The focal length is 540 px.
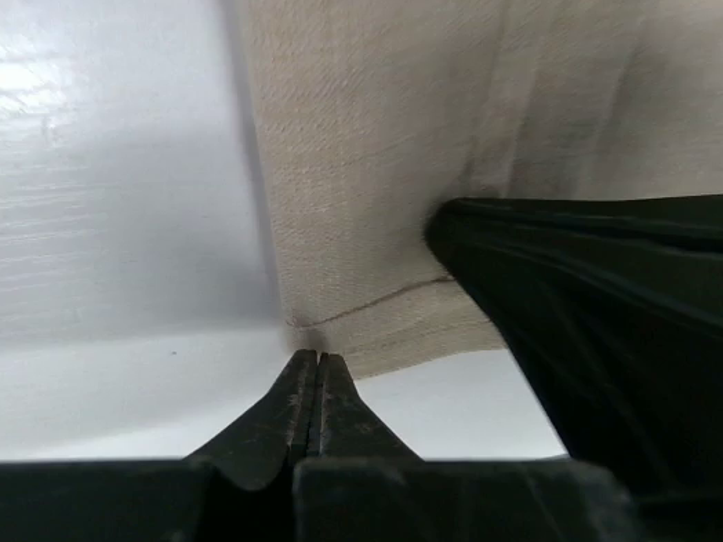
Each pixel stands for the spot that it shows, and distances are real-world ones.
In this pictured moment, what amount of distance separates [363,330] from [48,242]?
8.5cm

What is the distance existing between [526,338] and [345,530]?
10.2cm

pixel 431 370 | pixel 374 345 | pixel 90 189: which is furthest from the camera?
pixel 431 370

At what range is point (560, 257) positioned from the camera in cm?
11.2

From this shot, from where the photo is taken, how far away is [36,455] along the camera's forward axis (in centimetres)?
16.4

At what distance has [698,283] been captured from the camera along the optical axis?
8.8cm

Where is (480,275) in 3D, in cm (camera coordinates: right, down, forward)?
(2.9, 0.1, 13.2)

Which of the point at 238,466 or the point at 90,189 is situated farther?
the point at 90,189

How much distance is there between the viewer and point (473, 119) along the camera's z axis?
12.7cm

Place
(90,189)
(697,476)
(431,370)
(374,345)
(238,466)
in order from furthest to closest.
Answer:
1. (431,370)
2. (374,345)
3. (90,189)
4. (697,476)
5. (238,466)

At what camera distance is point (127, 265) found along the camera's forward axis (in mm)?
131

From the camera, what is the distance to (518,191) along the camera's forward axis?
14.4 cm

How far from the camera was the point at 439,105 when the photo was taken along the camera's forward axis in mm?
122

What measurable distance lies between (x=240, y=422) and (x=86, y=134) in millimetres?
67

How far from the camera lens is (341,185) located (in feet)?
0.415

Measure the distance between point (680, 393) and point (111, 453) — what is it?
0.165 metres

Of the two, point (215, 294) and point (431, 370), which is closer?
point (215, 294)

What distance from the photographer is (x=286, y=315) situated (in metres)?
0.149

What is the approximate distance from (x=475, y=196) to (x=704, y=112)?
2.44 inches

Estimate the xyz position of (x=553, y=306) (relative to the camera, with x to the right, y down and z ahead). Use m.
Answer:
(0.041, 0.008, 0.118)

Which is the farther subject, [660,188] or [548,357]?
[660,188]

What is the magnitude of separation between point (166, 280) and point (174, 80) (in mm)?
51

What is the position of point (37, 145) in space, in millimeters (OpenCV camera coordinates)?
(-66, -25, 108)
